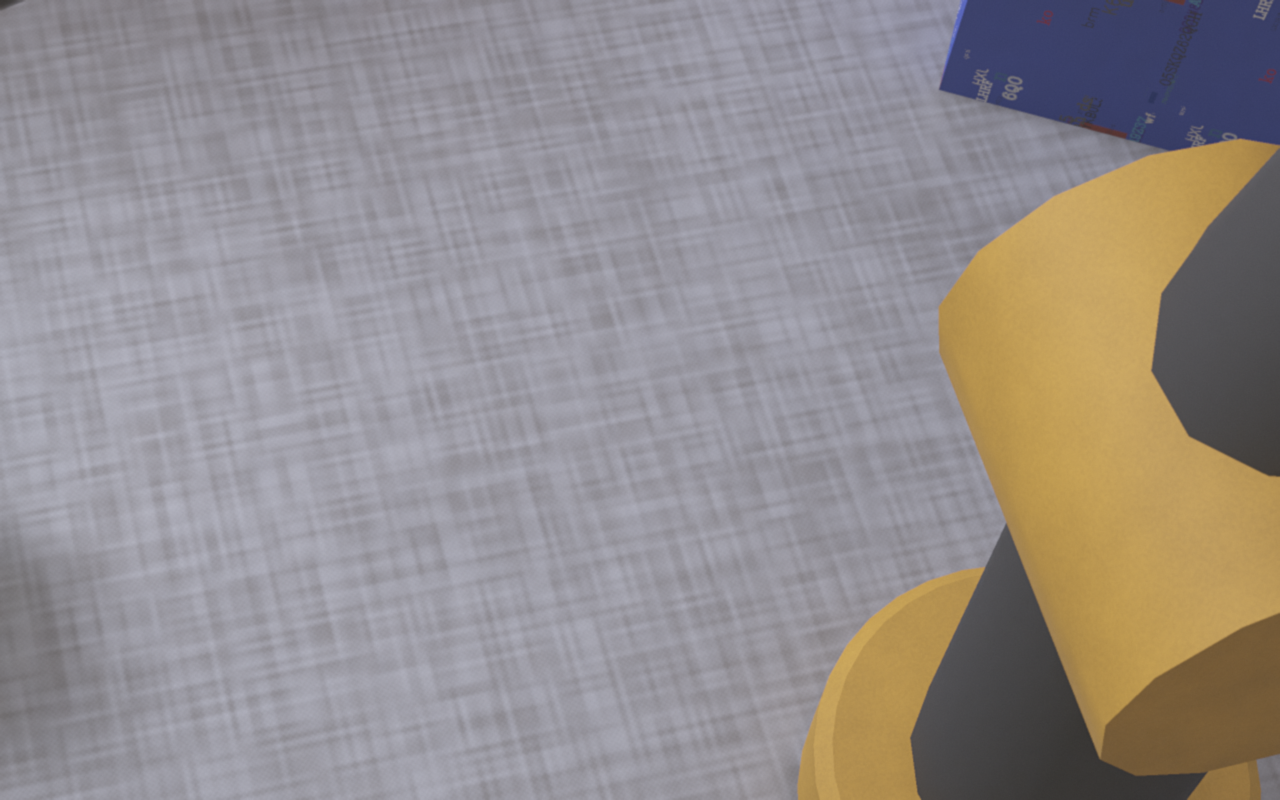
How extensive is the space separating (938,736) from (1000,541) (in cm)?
6.8

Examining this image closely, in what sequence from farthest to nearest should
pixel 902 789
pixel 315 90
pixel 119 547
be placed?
pixel 315 90, pixel 119 547, pixel 902 789

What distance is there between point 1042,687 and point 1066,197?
0.110m

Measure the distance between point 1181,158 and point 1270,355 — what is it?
0.191 ft

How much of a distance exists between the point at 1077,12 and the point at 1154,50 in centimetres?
2.6

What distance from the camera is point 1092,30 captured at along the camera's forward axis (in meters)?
0.729

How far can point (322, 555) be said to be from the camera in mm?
670

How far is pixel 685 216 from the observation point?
0.737 m

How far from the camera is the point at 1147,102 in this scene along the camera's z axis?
0.749 metres

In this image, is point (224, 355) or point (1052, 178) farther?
point (1052, 178)

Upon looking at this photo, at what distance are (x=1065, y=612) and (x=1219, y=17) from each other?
0.968ft

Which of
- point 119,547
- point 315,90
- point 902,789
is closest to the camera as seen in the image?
point 902,789

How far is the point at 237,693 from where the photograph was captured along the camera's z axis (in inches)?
25.51

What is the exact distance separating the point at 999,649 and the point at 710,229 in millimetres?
229

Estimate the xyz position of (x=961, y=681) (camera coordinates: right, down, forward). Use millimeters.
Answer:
(72, 63, 569)

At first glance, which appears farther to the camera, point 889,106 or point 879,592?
point 889,106

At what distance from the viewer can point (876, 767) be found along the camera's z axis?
0.616 m

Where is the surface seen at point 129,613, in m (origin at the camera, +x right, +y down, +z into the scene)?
(-0.132, 0.055, 0.656)

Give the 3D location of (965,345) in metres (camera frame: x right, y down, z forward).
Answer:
(0.064, -0.011, 0.495)

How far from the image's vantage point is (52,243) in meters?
0.711

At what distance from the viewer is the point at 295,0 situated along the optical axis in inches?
30.05

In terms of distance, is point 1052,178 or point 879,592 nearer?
point 879,592

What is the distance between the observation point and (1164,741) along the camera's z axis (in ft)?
1.572
